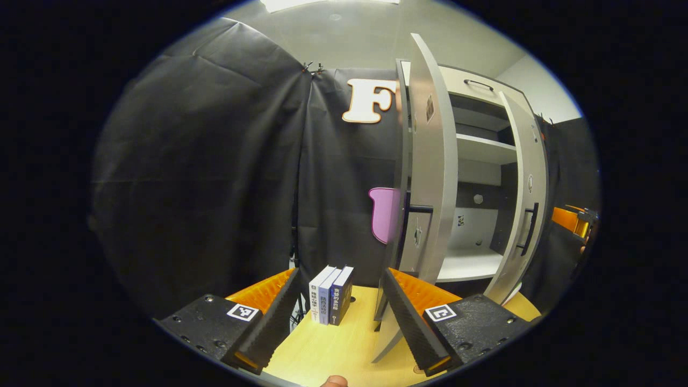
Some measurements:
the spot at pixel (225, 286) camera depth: 0.409m
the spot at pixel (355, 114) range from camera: 0.699m
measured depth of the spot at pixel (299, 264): 0.776m
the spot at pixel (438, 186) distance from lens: 0.161m
